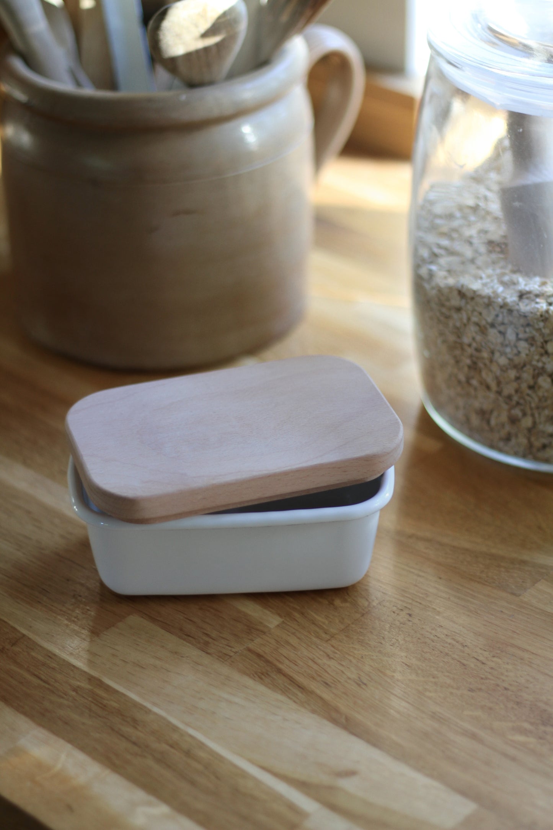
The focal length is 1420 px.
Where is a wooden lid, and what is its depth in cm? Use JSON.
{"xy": [232, 438], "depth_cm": 70.1}
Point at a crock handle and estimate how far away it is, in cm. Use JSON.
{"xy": [336, 90], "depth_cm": 97.5}
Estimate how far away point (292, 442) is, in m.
0.698
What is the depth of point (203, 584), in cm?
72.5
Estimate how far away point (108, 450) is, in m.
0.694
